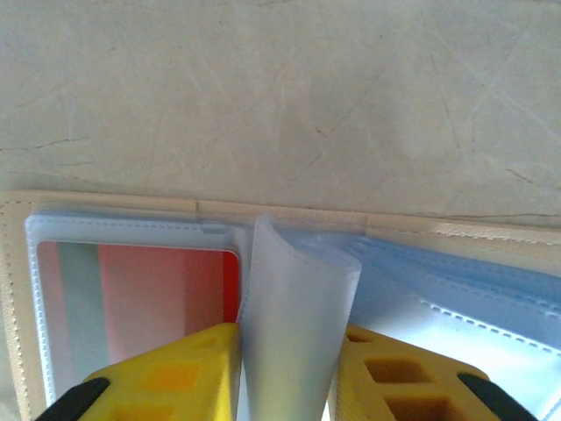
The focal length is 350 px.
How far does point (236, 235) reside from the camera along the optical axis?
90mm

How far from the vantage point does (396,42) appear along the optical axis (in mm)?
76

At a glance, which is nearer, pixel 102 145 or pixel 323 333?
pixel 323 333

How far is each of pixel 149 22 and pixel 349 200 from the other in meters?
0.065

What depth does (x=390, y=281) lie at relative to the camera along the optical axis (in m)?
0.085

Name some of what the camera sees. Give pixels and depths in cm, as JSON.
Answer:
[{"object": "red credit card", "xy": [166, 285], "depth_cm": 9.4}]

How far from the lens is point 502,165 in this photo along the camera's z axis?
3.11 inches

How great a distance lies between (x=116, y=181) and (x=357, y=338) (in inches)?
2.95

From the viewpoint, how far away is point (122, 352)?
102 mm

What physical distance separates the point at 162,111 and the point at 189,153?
13 mm

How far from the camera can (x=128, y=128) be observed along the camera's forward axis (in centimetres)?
9.0

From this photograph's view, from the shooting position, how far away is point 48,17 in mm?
86

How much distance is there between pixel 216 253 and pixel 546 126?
0.083 m

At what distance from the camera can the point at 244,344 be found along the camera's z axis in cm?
9.0

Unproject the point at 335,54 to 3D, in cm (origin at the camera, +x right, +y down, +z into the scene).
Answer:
(1.3, -3.6, 7.9)

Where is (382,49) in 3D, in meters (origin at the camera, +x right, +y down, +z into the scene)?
(0.024, -0.036, 0.077)
